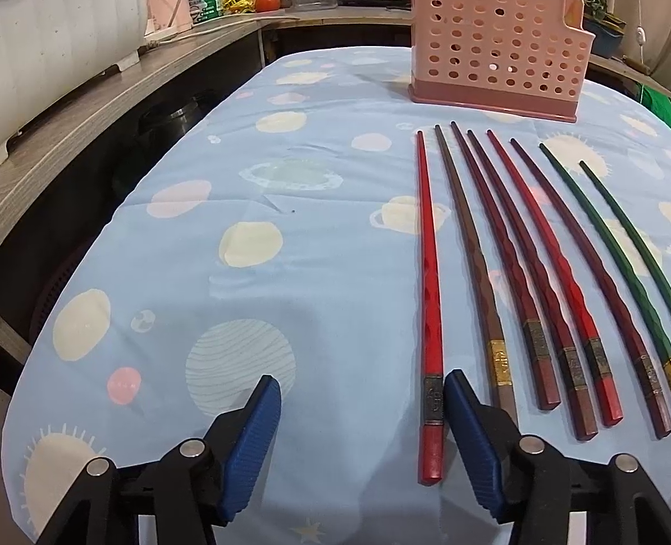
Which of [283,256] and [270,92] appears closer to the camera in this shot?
[283,256]

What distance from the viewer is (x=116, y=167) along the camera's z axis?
56.6 cm

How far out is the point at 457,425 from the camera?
0.098m

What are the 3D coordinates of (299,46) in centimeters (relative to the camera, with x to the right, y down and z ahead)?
(-10.1, -57.0, 73.4)

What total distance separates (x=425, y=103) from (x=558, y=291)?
0.236 meters

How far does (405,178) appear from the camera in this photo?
21.3cm

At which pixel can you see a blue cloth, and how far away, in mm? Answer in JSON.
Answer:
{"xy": [257, 195], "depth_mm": 212}

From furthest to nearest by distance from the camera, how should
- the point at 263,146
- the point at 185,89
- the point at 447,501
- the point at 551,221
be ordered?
the point at 185,89 > the point at 263,146 > the point at 551,221 > the point at 447,501

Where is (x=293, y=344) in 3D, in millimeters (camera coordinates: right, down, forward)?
(-18, 30, 140)

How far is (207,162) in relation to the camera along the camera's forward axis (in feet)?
0.821

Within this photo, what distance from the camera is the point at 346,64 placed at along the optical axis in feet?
1.361

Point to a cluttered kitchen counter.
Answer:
(77, 94)

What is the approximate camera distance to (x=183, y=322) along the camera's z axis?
5.96 inches

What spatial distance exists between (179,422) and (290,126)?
244 millimetres

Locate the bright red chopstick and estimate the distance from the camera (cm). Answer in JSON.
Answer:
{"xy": [428, 318], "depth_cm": 14.0}

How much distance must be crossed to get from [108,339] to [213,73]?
25.48 inches

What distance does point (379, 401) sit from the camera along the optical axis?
0.396 ft

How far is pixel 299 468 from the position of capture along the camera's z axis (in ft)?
0.348

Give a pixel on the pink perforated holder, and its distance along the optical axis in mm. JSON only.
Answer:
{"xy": [498, 65], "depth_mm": 257}

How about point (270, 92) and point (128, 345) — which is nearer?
point (128, 345)

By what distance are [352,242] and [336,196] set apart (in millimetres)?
42
